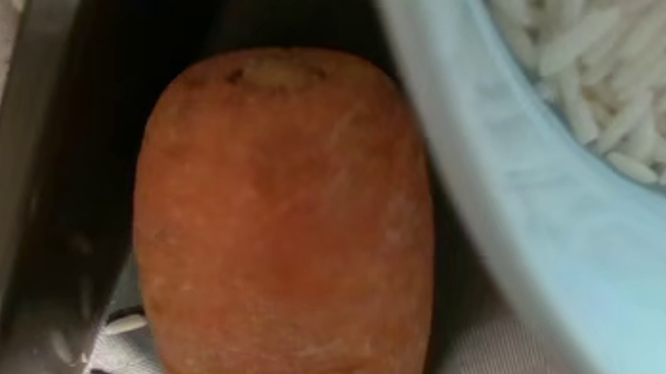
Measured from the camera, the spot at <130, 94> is 7.1cm away.
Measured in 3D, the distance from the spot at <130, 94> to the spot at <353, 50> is 2.6cm.
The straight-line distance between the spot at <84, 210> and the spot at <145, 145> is 2.1cm.
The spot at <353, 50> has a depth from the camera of 7.1cm.
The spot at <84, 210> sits 7.6cm from the camera.
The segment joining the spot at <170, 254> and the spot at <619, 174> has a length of 4.5cm.
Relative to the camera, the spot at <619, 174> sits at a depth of 6.2cm.
